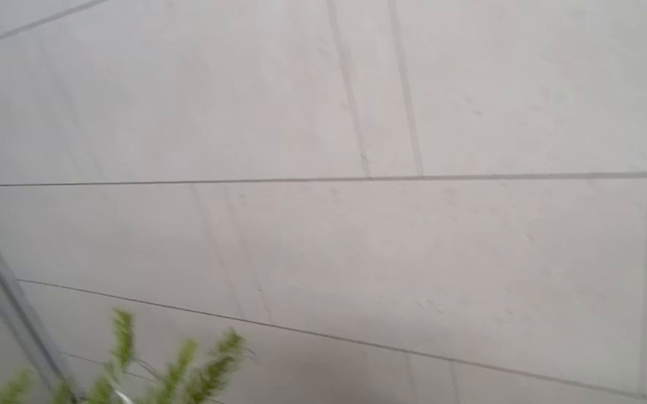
For this image, determine the depth of the point at column 574, row 103.
[A] 45.3 cm
[B] 22.6 cm

B

In this picture, how far from the camera is the point at column 503, row 271?
[A] 28.3 cm
[B] 13.7 cm

A

depth of the point at column 81, row 256
[A] 31.3 cm
[B] 59.0 cm

B

